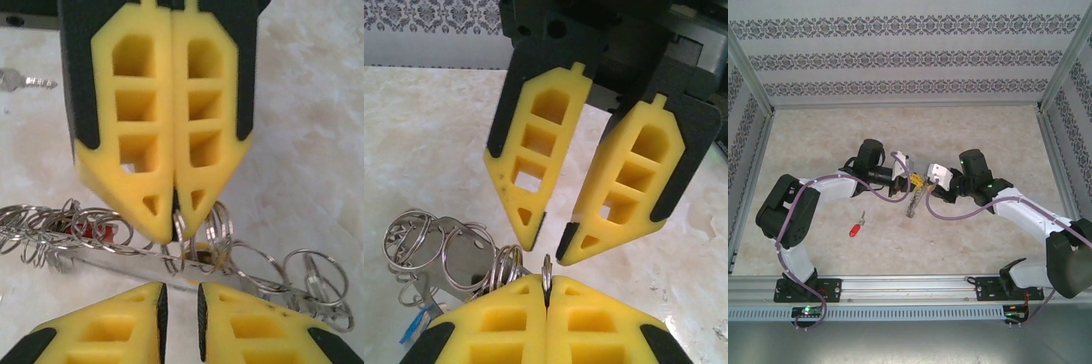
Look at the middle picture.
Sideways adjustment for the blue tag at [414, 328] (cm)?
left: 9.4
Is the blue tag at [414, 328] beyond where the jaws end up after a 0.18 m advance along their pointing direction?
No
